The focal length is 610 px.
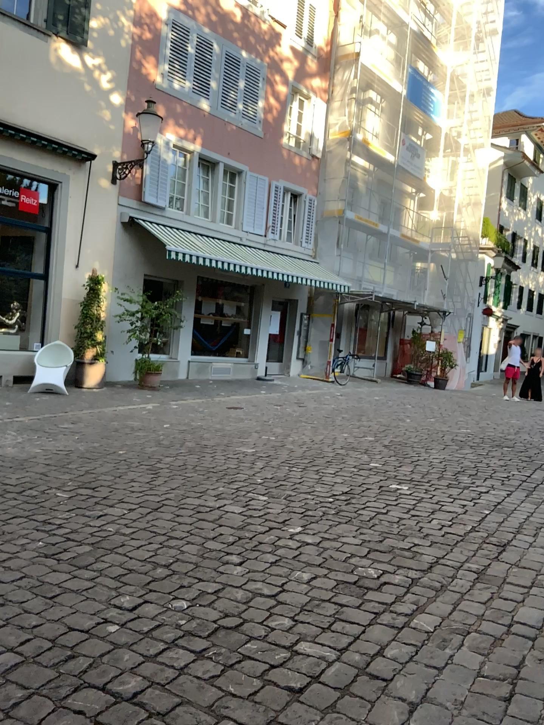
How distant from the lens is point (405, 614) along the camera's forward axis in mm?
2576

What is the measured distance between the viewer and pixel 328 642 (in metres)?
2.34

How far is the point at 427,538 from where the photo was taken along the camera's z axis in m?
3.52

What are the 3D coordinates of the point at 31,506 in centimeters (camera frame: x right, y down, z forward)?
(-156, 99, 396)

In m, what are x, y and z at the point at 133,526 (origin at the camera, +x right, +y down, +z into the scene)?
(-0.82, 1.02, 3.59)

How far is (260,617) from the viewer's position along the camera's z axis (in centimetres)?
254

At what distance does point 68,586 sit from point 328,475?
2491 millimetres

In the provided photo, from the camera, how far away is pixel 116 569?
9.78ft

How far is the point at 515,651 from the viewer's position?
7.60 ft

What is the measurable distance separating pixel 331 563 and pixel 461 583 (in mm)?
640

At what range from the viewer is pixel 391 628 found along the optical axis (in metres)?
2.45

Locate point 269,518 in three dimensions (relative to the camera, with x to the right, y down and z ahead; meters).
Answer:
(-0.01, 1.03, 3.81)

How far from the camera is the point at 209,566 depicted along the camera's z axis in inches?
120

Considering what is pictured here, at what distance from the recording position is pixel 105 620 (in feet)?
8.13
